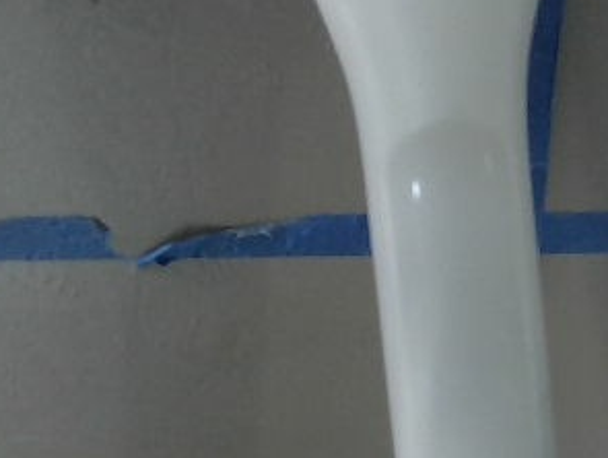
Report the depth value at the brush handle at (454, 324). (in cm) Roughly 13.5 cm from the viewpoint.
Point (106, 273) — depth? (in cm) Estimated at 20.2 cm.
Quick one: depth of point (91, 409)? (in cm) It's roughly 21.8 cm from the lens.
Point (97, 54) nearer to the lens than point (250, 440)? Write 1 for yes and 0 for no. 1
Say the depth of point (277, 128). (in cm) About 18.7 cm.
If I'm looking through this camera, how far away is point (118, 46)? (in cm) It's about 18.0 cm away.
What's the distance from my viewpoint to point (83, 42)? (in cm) Looks like 18.0 cm.
